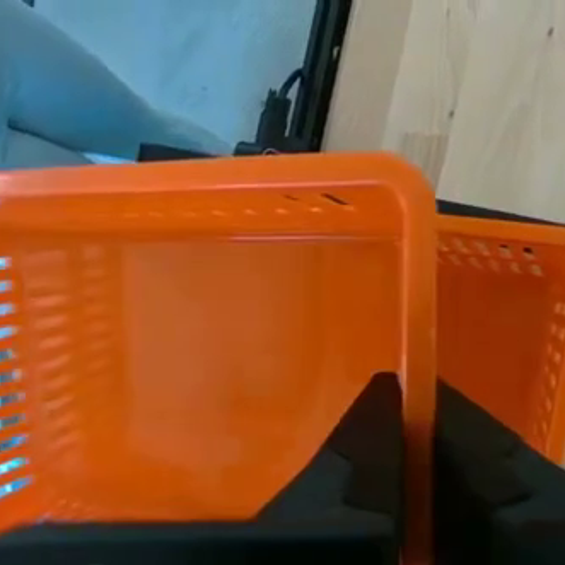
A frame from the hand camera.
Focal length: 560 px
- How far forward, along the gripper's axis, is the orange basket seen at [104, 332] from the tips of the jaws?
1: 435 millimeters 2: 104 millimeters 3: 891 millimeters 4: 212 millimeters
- 2: 104 millimeters
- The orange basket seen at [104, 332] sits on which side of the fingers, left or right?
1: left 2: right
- 1: left
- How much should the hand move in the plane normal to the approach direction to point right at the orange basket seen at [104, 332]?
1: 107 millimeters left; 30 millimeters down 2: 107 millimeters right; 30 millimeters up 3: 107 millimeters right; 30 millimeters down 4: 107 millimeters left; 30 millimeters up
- 1: 107 millimeters left; 30 millimeters down
